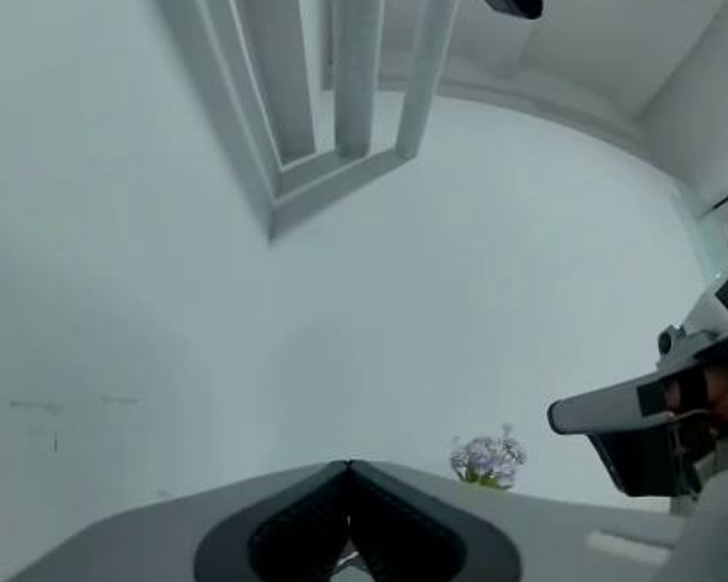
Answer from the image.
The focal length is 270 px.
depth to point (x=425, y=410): 68.9 cm
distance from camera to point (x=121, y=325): 24.5 cm
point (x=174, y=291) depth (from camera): 36.1 cm
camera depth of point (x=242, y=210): 64.2 cm
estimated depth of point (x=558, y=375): 73.9 cm
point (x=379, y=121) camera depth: 115.8 cm
